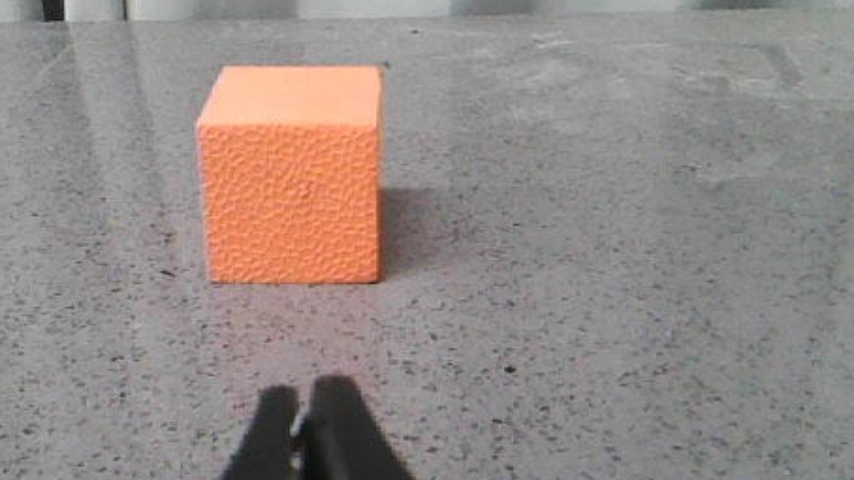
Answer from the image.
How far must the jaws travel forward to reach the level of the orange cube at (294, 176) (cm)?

Still 18.9 cm.

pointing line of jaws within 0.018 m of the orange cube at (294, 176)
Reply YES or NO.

NO

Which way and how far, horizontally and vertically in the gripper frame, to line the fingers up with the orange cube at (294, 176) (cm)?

You'd move 0.8 cm left and 2.9 cm down.

